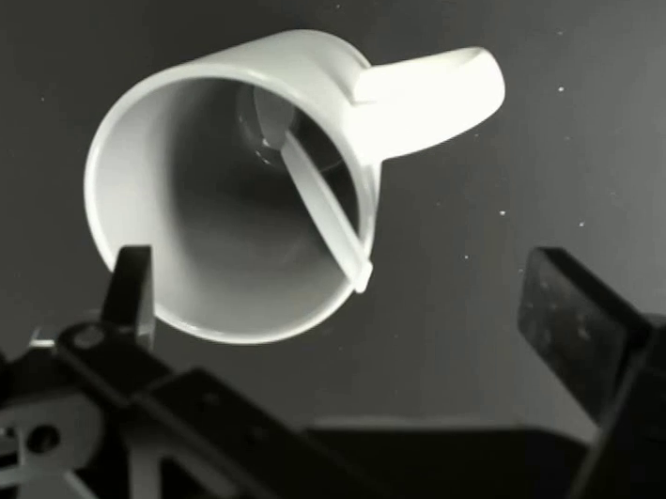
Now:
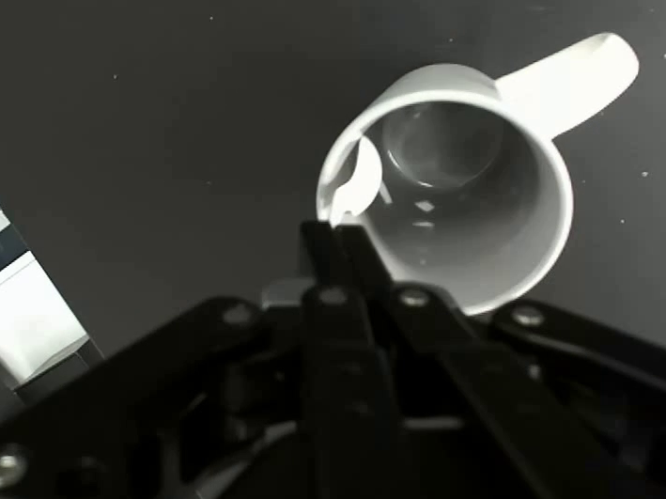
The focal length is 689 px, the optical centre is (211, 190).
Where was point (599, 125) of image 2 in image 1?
[475, 146]
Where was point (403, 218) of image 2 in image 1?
[229, 197]
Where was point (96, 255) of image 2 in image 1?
out of view
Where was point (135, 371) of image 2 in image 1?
on the gripper
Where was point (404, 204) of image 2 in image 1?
[239, 180]
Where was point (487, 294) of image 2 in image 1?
[259, 321]
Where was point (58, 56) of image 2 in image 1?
out of view
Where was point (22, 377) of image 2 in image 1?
out of view
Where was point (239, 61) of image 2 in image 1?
out of view
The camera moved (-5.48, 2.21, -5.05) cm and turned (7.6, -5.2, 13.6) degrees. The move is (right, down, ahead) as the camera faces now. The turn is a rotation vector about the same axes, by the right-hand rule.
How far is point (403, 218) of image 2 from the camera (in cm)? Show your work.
Same point in image 1: (229, 197)
Lens distortion: small
With the camera's turn undone = (229, 197) rotated by (-7.6, 5.2, -13.6) degrees = (304, 277)
Shift in x = 304 − 403 = -99 px
Pixels from centre = 304 − 211 = 93 px
Depth = (focal length × move right − pixels from centre × move ahead) / shift = (689 × (-5.48) − 93 × (-5.05)) / (-99) = (-3775.72 − (-469.65)) / (-99) = -3306.07 / (-99) = 33.4 cm
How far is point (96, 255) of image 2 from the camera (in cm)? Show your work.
Same point in image 1: out of view, so can't triangulate
Depth ≈ 45.2 cm
